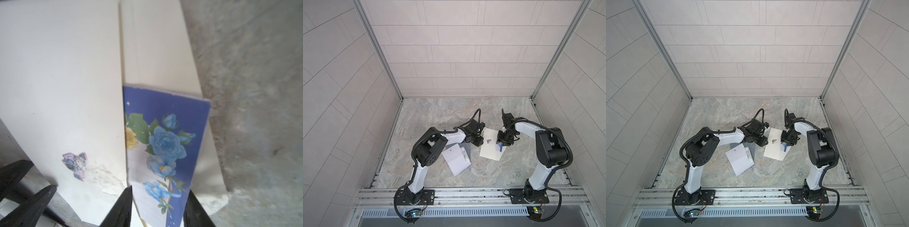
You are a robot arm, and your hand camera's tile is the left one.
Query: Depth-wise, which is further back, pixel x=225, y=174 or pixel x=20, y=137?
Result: Pixel x=20, y=137 sits farther back.
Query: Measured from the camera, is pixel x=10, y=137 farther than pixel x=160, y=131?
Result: yes
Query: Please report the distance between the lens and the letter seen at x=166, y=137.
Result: Roughly 7.0cm from the viewpoint.
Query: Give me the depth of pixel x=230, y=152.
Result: Roughly 6.9cm.
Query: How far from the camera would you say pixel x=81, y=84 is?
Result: That's 7.6cm.
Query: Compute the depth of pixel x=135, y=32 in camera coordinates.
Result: I'd estimate 5.7cm.
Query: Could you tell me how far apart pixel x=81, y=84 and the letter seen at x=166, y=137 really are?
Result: Straight line: 5.7cm.
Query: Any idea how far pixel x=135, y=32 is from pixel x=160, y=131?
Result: My estimate is 4.6cm.
